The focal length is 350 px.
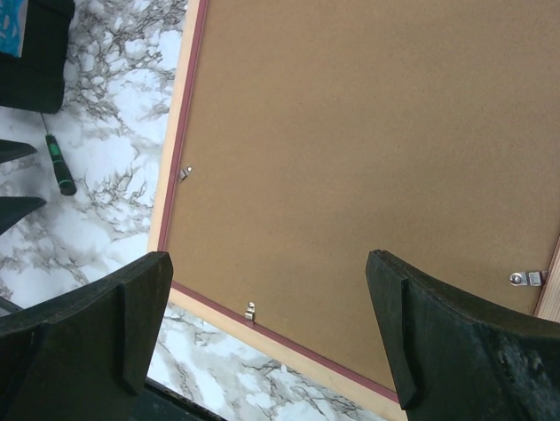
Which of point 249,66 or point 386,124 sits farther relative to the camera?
point 249,66

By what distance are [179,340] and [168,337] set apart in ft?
0.057

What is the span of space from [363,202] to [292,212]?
0.058 meters

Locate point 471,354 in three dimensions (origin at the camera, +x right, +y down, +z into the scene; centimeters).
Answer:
(3.8, 2.9, 6.8)

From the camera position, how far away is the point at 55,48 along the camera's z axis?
0.445 metres

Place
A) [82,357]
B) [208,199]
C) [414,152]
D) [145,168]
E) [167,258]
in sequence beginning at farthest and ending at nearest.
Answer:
1. [145,168]
2. [208,199]
3. [414,152]
4. [167,258]
5. [82,357]

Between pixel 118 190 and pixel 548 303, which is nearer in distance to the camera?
pixel 548 303

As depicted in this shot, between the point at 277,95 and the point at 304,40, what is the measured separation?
0.047 meters

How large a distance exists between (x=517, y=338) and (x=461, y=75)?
0.218 meters

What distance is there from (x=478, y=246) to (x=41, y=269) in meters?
0.561

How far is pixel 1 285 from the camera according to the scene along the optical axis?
0.574 m

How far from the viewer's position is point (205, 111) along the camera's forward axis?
1.071 ft

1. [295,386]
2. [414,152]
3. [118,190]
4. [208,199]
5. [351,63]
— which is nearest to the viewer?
[414,152]

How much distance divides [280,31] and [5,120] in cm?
52.0

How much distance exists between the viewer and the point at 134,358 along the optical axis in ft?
0.364

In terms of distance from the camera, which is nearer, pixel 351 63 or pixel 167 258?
pixel 167 258

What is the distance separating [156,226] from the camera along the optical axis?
1.143 ft

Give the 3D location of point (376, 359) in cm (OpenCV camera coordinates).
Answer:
(6.9, 10.6, 24.5)

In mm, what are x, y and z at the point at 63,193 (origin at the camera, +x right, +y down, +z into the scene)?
(-285, -23, 457)

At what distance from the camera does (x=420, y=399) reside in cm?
9.4

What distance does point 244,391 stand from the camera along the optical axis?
321 millimetres

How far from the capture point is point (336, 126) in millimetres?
265

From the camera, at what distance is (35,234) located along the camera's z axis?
514 mm
